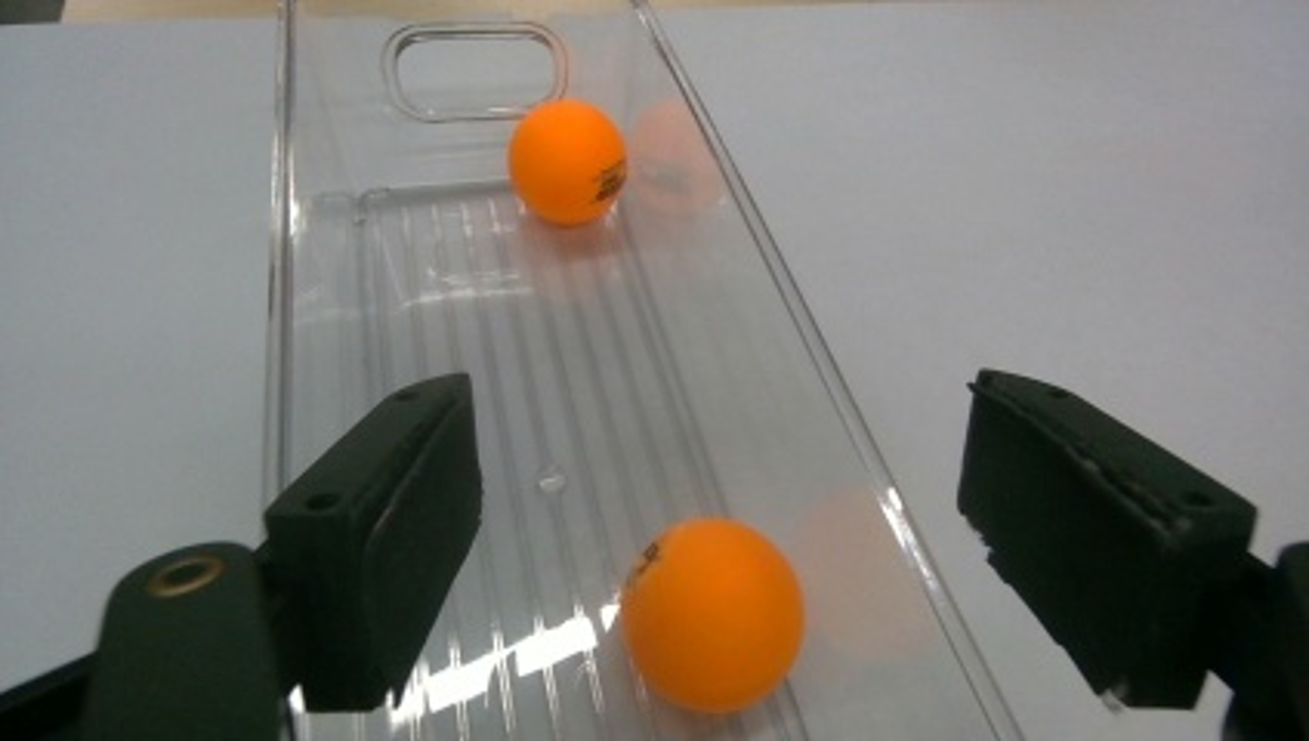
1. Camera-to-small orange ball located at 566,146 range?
About 21.1 centimeters
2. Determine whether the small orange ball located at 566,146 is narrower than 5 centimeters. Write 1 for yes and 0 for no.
1
